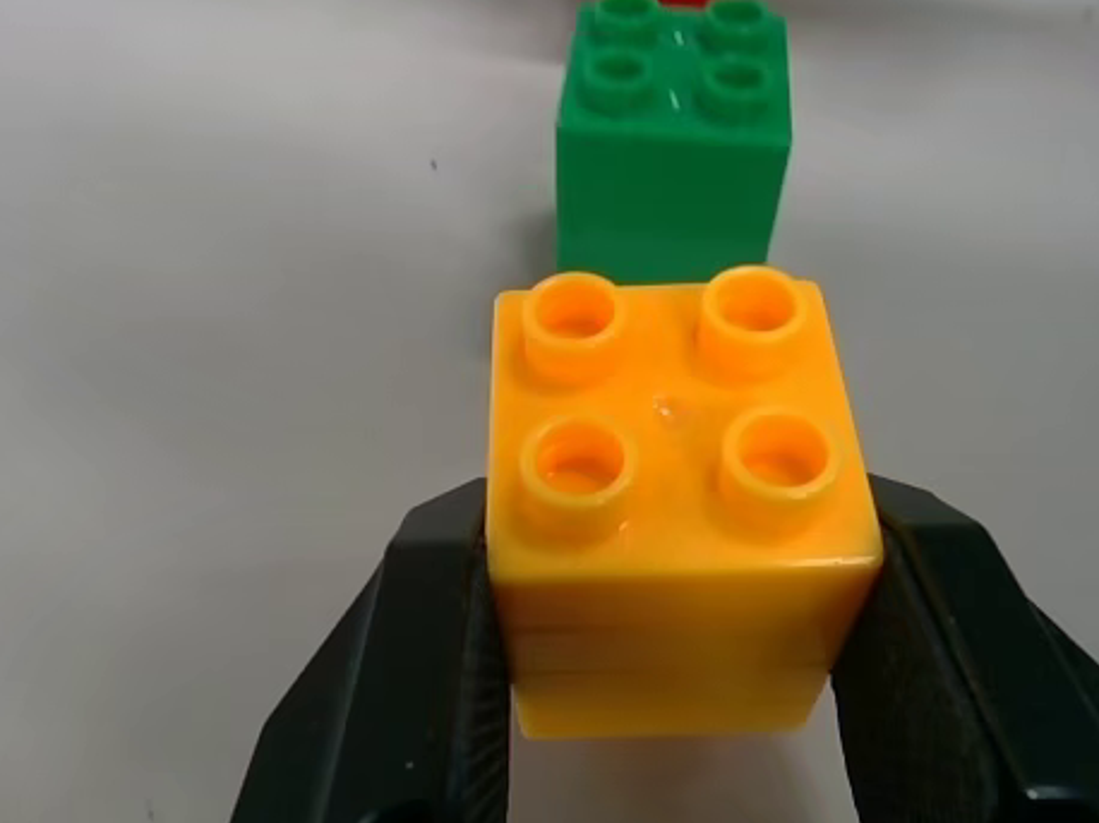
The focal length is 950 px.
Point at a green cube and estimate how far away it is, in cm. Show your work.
Location: (675, 104)
Edges: (557, 134), (790, 134)
Size in pixels = 790 - 557 = 233 px
Actual size ~ 3.1 cm
Depth = focal length * actual size / size in pixels = 950 * 3.1 / 233 = 12.6 cm
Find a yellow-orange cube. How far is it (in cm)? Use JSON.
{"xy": [685, 531], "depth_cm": 7.7}
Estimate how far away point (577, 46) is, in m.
0.139
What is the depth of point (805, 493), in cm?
7.4
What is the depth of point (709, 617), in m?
0.081
